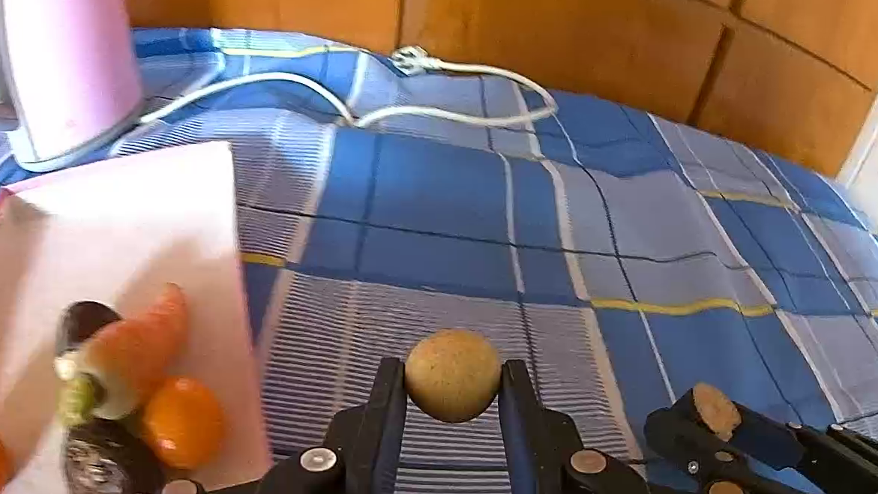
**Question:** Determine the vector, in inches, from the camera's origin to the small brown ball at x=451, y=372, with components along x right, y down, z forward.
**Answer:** (0.0, 1.1, 4.3)

